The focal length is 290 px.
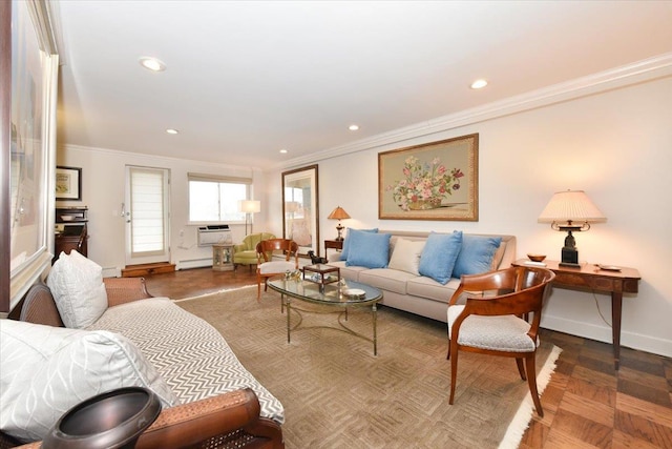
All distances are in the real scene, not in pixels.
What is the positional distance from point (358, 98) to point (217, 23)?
150 cm

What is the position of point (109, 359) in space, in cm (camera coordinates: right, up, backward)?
(-54, -32, -68)

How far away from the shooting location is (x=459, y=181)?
3527 millimetres

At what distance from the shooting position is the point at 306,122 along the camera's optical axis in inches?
145

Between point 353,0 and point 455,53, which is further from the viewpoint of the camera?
point 455,53

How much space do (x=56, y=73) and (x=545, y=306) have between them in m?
4.54

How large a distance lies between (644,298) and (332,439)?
112 inches

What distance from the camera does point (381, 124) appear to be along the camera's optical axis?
380cm

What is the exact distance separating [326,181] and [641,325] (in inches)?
171

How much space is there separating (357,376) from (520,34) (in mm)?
2606

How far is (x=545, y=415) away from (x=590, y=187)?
2.11 metres

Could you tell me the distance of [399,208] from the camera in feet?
13.6

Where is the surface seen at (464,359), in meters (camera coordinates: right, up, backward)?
(1.04, -1.08, -2.31)

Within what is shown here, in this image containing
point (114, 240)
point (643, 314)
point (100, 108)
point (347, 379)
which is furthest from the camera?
point (114, 240)

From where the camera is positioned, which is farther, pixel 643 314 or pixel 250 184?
pixel 250 184

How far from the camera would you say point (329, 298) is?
2.41 m

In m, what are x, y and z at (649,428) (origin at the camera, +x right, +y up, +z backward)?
(1.71, -1.11, -1.56)

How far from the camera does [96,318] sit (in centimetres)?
183

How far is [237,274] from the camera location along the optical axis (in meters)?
5.52

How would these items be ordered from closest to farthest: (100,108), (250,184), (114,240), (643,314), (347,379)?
1. (347,379)
2. (643,314)
3. (100,108)
4. (114,240)
5. (250,184)

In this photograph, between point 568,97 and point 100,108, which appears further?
point 100,108

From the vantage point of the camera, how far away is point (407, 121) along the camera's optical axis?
368 centimetres

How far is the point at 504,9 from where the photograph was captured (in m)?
1.71
